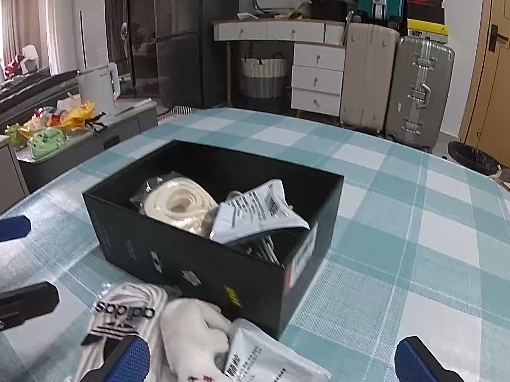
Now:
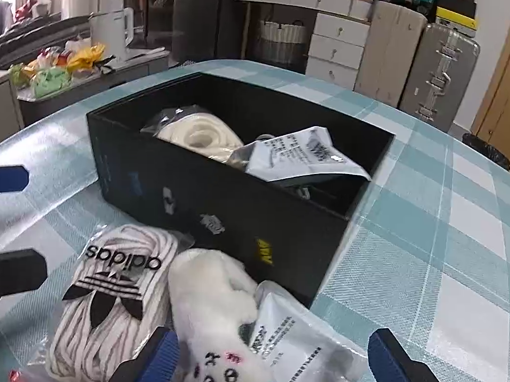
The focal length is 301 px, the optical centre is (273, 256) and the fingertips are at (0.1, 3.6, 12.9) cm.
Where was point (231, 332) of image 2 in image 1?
[207, 360]
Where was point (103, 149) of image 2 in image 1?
[100, 220]
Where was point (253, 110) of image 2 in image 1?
[220, 170]
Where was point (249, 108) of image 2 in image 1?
[217, 169]
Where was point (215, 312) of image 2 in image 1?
[195, 346]
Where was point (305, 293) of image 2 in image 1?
[271, 325]
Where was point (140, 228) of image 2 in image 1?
[136, 285]
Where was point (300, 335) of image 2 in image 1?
[267, 360]
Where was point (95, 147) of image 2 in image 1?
[93, 218]
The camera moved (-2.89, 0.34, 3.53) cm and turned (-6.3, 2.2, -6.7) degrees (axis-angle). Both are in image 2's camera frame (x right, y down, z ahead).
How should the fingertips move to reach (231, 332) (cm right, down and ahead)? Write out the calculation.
Same point in image 1: (207, 360)
Lens distortion: too large to triangulate
Depth ≈ 11.6 cm
Right of the camera = (x - centre x) · depth / focal length = (231 - 273) · 11.6 / 301 = -1.6 cm
Down from the camera = (y - centre y) · depth / focal length = (332 - 256) · 11.6 / 301 = 2.9 cm
Offset = (right, down, depth) - fingertips = (-1.6, 2.9, 11.6) - (0.1, 3.6, 12.9) = (-1.7, -0.7, -1.3) cm
If I closed now, would that point be between the fingertips? yes
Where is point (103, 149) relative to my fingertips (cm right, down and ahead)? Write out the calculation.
Same point in image 1: (100, 220)
Lens distortion: too large to triangulate
Depth ≈ 16.2 cm
Right of the camera ≈ -10.9 cm
Down from the camera ≈ -6.9 cm
Offset = (right, down, depth) - fingertips = (-10.9, -6.9, 16.2) - (0.1, 3.6, 12.9) = (-11.0, -10.5, 3.3) cm
If I closed now, would that point be between the fingertips? no
